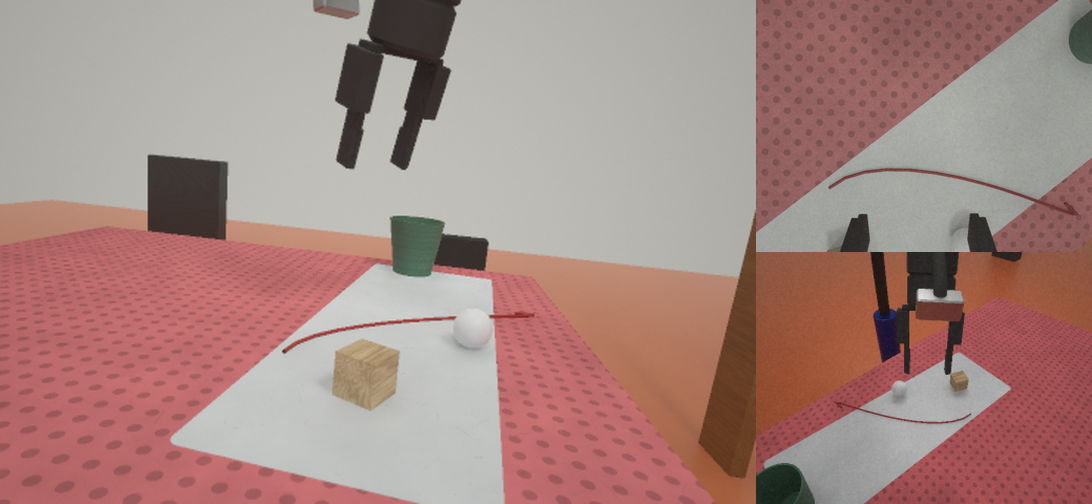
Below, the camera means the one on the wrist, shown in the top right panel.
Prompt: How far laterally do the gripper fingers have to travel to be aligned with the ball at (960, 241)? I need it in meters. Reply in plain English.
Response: The horizontal offset in the image from the tool tip to the ball at (960, 241) is 0.050m right.

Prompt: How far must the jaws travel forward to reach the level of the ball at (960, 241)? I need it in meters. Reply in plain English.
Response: To be level with the ball at (960, 241), the gripper must still advance 0.106m.

